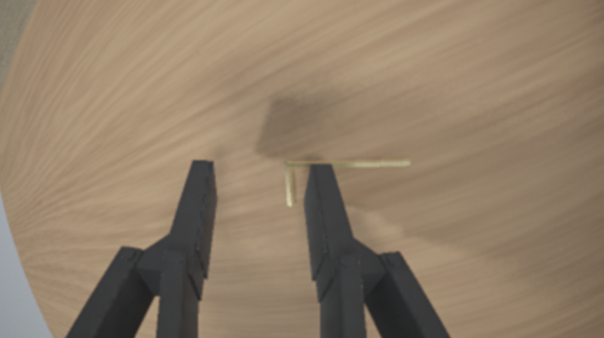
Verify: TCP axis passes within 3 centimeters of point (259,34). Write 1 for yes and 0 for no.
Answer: 0
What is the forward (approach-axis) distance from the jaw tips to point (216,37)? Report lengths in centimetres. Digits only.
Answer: 6.9
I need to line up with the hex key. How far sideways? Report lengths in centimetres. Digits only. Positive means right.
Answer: 3.3
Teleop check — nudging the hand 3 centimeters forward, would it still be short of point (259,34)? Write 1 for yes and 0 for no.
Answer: 1
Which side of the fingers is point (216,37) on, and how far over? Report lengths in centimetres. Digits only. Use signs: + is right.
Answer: -2.5
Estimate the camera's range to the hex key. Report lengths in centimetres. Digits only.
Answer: 12.6
